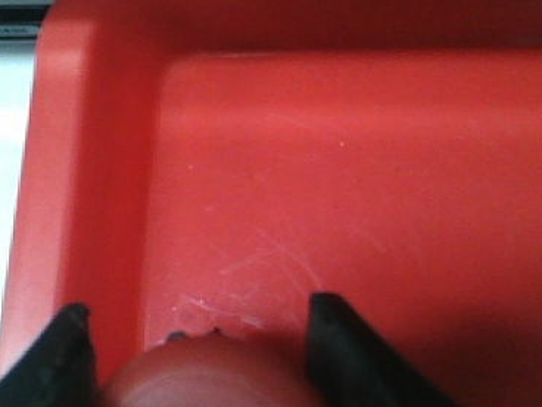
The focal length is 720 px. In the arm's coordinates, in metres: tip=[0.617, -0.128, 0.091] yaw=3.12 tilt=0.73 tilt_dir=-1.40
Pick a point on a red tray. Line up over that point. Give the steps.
Red tray: at (427, 145)
Where the gripper would land: (211, 357)
Error right in the image ≈ 0.047 m
Error up in the image ≈ 0.055 m
Image right, in the arm's axes = (cos(yaw), sin(yaw)) = (cos(3.12), sin(3.12)) = (-1.000, 0.022)
Image up, in the arm's axes = (-sin(yaw), cos(yaw)) = (-0.022, -1.000)
Move = error right · image right + error up · image up = 0.047 · (-1.000, 0.022) + 0.055 · (-0.022, -1.000) = (-0.048, -0.054) m
New position = tip + move = (0.617, -0.128) + (-0.048, -0.054) = (0.569, -0.182) m
Length of the move = √((-0.048)² + (-0.054)²) = 0.072 m
Lined up already (within 0.02 m)? 0.072 ≥ 0.02, so no
